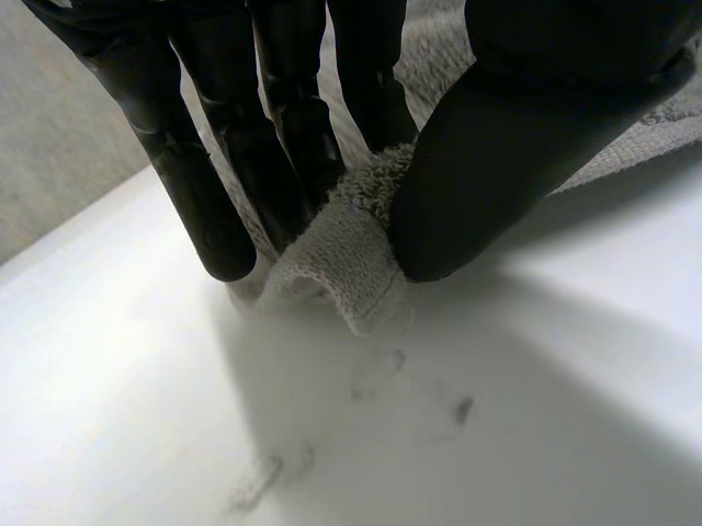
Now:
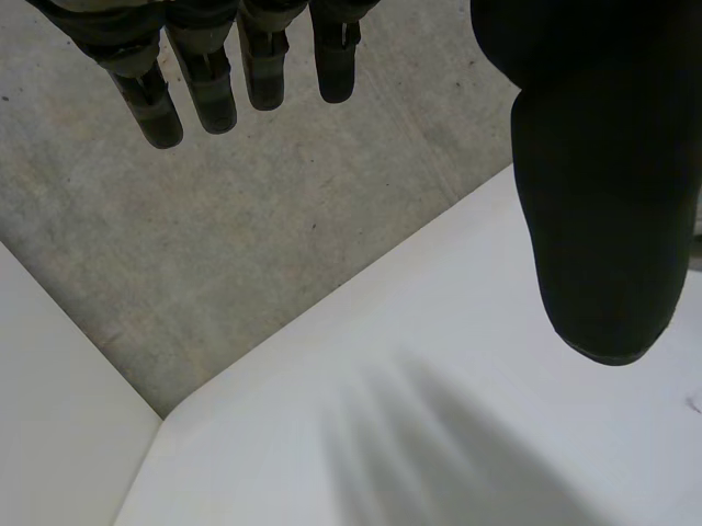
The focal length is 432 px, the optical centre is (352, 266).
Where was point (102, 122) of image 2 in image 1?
out of view
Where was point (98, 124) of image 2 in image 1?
out of view
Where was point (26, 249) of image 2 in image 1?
out of view
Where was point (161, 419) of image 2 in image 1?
out of view
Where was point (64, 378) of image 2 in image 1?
out of view
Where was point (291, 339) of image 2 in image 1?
[131, 188]
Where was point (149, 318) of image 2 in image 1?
out of view
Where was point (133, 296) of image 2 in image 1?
out of view
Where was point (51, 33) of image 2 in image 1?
out of view
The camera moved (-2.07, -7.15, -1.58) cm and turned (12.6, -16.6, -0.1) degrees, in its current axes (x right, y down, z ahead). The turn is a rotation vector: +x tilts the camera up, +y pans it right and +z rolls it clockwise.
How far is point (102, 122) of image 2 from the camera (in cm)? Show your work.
Match in image 1: out of view, so can't triangulate
Depth ~ 58.0 cm
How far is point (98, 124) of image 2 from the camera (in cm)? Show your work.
Match in image 1: out of view, so can't triangulate
Depth ~ 57.9 cm
